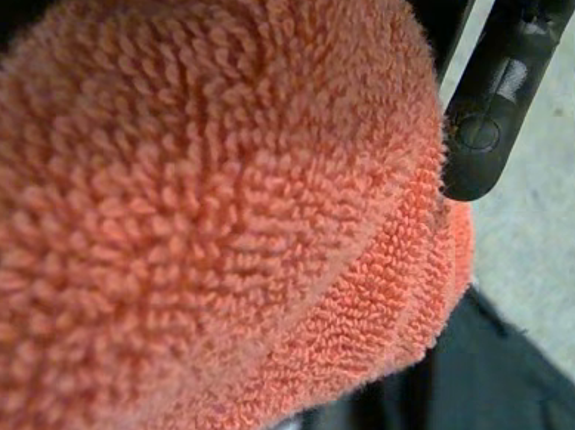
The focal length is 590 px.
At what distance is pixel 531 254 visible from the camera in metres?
0.537

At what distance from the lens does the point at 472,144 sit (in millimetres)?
126

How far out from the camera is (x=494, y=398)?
0.740ft

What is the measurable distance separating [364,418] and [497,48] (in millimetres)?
139

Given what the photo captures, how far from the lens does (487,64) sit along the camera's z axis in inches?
4.82

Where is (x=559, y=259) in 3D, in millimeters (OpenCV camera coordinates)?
(245, 40, 526)

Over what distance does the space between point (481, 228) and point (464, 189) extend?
1.477 feet

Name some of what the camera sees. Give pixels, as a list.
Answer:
- towel [188, 204]

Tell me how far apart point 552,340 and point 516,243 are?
92 millimetres

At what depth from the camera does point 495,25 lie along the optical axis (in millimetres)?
121

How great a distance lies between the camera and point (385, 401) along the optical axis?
205 millimetres

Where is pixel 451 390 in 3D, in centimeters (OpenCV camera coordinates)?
(5.6, 6.0, 20.2)

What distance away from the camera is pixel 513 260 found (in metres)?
0.545

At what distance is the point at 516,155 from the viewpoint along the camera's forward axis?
0.539 m

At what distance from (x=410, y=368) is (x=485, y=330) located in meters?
0.058
